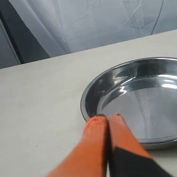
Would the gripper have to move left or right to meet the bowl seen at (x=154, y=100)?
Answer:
right
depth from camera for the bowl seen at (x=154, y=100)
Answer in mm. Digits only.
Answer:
416
